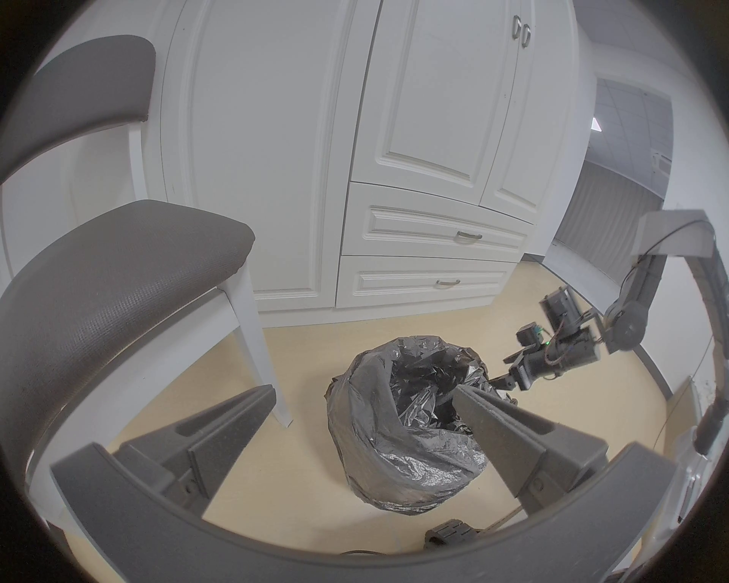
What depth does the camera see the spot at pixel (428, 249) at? ~56.2cm
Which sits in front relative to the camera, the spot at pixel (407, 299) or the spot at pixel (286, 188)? the spot at pixel (286, 188)
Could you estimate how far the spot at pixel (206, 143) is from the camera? ~25.2cm
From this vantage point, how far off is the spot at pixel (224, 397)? ~39.9cm
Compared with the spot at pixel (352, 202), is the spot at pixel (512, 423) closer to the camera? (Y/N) Y
